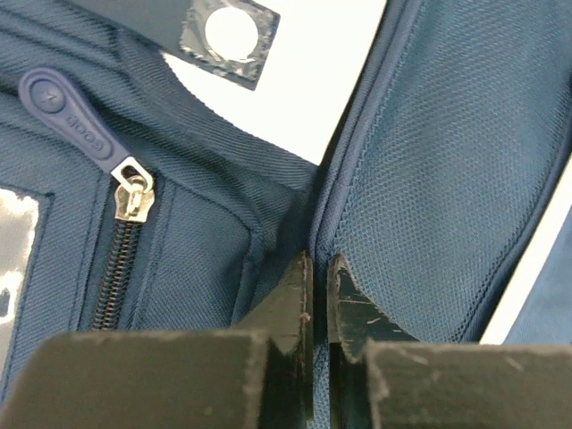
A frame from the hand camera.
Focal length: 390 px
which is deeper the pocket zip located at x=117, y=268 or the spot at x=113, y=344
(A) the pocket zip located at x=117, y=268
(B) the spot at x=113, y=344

(A)

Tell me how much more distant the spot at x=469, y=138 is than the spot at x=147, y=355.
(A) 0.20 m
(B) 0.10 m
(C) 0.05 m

(B)

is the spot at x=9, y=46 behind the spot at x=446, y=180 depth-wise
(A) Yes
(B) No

(B)

